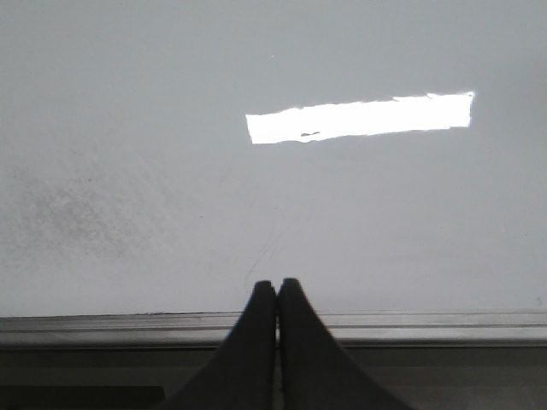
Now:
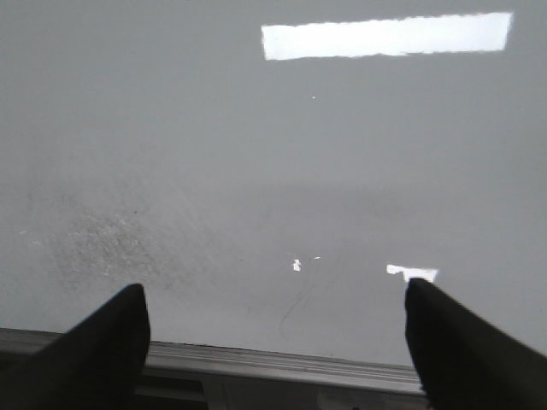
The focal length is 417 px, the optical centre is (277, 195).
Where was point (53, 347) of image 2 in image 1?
on the gripper
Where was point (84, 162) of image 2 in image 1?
[39, 136]
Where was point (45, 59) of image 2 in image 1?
[11, 47]
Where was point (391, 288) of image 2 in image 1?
[362, 228]
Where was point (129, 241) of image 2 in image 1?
[81, 210]
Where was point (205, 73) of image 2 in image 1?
[166, 46]
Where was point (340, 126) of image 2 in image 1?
[298, 80]
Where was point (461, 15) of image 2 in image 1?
out of view
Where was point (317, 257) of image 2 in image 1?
[282, 205]
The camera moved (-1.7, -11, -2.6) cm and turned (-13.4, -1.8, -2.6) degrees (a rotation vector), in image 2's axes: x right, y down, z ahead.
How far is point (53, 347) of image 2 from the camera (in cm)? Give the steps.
In image 1: it moves with the camera, so can't triangulate
Depth ~ 8.1 cm
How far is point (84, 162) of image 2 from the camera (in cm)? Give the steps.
In image 1: (39, 136)
Lens distortion: small
Without the rotation = (39, 136) rotated by (13.4, 1.8, 2.6) degrees = (46, 22)
Disparity in y = 22 - 162 = -140 px
Pixels from centre = 22 - 195 = -173 px
Depth = (focal length * move down - pixels from centre * move ahead) / disparity = (417 * (-11) - (-173) * (-2.6)) / (-140) = (-4587 - 449.8) / (-140) = -5036.8 / (-140) = 36.0 cm
